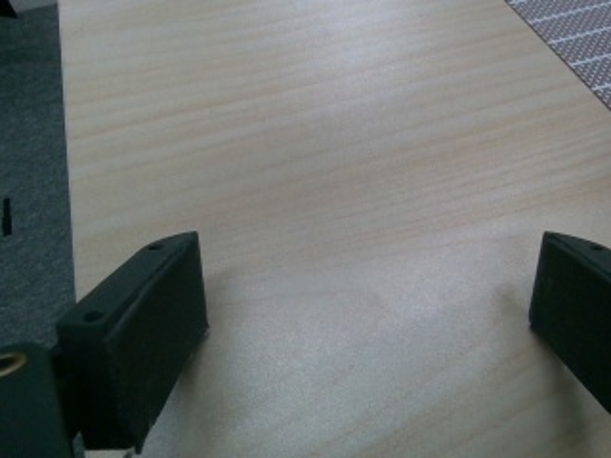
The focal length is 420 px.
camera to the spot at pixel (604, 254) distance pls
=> I'd say 2.9 inches.
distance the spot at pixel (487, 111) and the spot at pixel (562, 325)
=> Close to 3.1 inches.
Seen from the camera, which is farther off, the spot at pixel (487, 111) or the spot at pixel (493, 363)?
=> Looks like the spot at pixel (487, 111).
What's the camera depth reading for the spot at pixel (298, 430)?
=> It's about 3.5 inches away.
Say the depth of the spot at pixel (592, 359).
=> Close to 2.8 inches.
